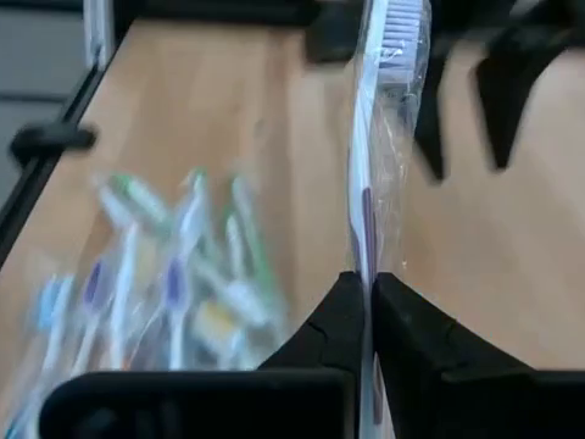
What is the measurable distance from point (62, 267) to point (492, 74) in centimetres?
29.9

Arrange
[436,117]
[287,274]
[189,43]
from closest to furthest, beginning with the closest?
[436,117] → [287,274] → [189,43]

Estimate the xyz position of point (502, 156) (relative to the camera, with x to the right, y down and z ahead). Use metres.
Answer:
(0.134, -0.040, 0.240)

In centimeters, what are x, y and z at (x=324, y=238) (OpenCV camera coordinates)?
(2.4, 1.4, 28.4)

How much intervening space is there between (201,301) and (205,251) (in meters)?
0.04

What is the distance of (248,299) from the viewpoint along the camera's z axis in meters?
0.24

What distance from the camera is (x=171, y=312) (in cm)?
22.0

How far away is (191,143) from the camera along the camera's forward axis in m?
0.35

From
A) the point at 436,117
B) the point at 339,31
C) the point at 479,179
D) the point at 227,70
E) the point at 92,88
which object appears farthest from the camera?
the point at 227,70

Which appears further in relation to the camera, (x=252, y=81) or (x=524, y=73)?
(x=252, y=81)

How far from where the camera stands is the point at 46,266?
0.855 feet

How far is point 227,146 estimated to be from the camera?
0.35m

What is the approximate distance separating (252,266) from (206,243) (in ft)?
0.12

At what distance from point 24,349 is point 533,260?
329 millimetres

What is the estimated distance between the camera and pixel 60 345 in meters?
0.20

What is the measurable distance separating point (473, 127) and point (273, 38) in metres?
0.26

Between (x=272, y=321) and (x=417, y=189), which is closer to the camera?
(x=272, y=321)

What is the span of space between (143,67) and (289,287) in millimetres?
304

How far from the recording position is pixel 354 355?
0.06 m

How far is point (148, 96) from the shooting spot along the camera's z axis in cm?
38.9

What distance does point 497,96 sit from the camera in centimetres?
23.7

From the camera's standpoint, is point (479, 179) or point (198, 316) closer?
point (198, 316)

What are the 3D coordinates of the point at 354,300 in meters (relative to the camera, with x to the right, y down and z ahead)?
(0.013, 0.018, 0.085)
